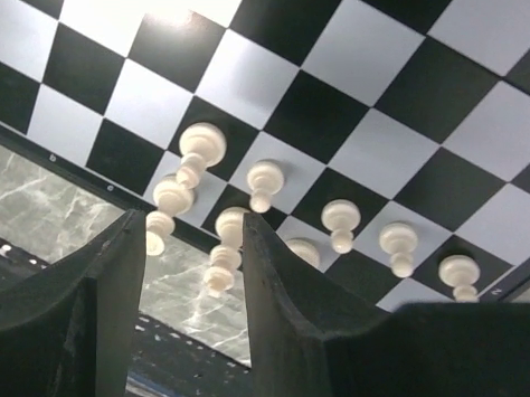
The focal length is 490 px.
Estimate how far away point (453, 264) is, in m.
0.211
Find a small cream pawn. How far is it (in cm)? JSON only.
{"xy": [460, 272], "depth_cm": 21.0}
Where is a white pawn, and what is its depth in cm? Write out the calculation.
Pixel: (341, 213)
Edge pixels: (333, 201), (352, 243)
Apparent span = sqrt((352 - 333)^2 + (243 - 201)^2) = 46 px
Physical span ≈ 2.0 cm
Distance = focal length * physical span / apparent span = 490 * 2.0 / 46 = 21.3 cm
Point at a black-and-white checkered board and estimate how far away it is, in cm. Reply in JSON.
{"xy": [416, 41], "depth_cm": 17.1}
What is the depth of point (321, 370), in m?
0.048
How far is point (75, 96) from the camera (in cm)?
21.6
